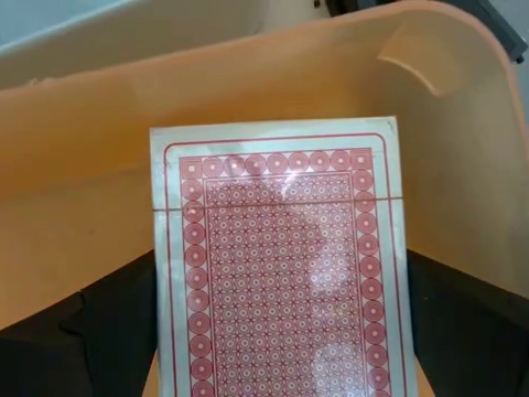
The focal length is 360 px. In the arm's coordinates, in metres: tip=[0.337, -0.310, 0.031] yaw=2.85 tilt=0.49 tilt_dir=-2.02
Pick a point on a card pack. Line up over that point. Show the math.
Card pack: at (282, 231)
Where the gripper would land: (278, 261)
Error right in the image ≈ -0.003 m
Error up in the image ≈ 0.009 m
Image right, in the arm's axes = (cos(yaw), sin(yaw)) = (cos(2.85), sin(2.85)) = (-0.958, 0.287)
Image up, in the arm's axes = (-sin(yaw), cos(yaw)) = (-0.287, -0.958)
Move = error right × image right + error up × image up = -0.003 × (-0.958, 0.287) + 0.009 × (-0.287, -0.958) = (0.000, -0.009) m
Target = tip + move = (0.337, -0.310) + (0.000, -0.009) = (0.337, -0.319) m
Length of the move = √(0.000² + (-0.009)²) = 0.009 m
Lined up to begin with (within 0.02 m)? 0.009 < 0.02, so yes
